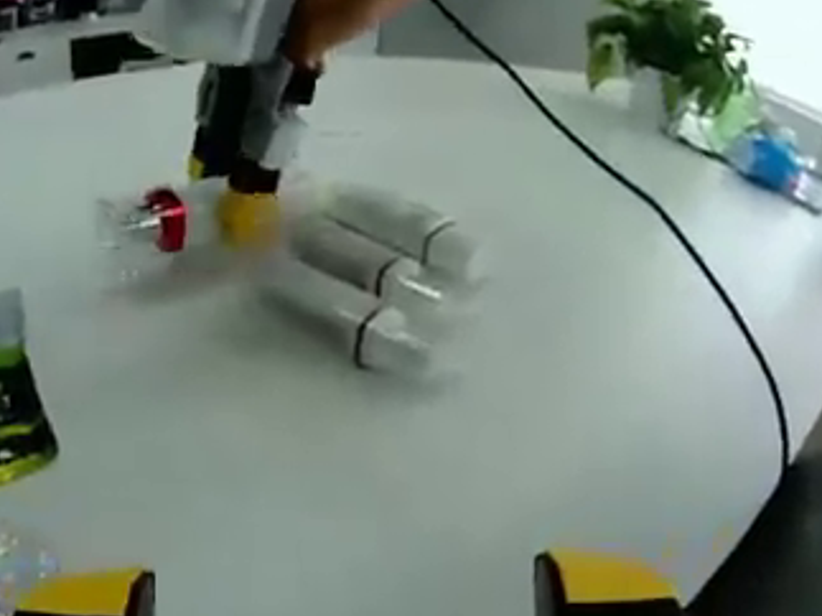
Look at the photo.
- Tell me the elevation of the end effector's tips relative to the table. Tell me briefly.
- The tips are 7.2 cm up.
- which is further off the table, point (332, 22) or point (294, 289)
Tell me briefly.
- Point (332, 22) is higher.
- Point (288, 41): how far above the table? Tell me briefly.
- Its height is 15.0 cm.
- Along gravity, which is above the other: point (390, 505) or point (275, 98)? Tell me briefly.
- Point (275, 98) is higher.
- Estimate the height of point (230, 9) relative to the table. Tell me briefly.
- Its height is 17.0 cm.
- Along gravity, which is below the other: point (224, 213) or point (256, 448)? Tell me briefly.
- Point (256, 448) is lower.
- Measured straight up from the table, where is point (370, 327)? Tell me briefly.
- Its height is 2.6 cm.
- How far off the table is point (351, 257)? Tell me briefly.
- Its height is 2.5 cm.
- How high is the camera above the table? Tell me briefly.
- It's 18.6 cm up.
